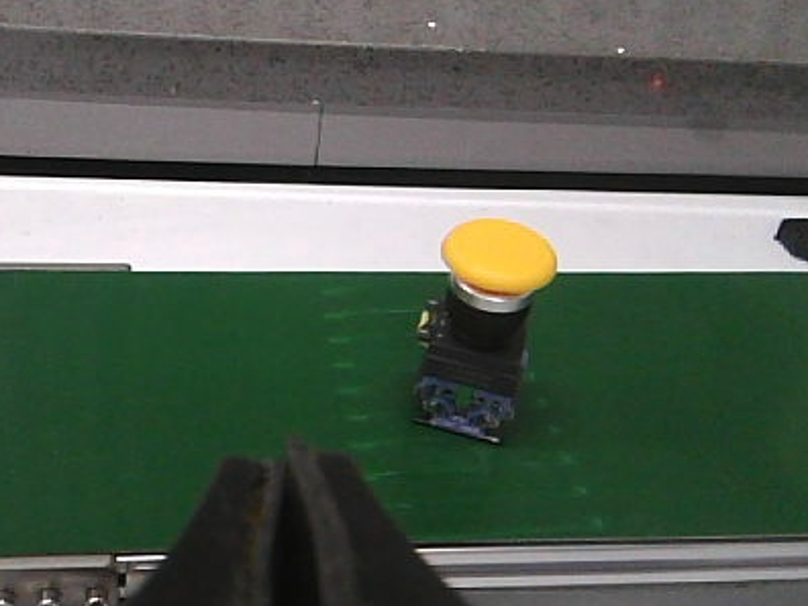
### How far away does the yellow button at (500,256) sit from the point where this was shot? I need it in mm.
328 mm

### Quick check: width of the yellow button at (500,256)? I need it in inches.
1.4 in

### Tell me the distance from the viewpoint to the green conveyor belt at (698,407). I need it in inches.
15.3 in

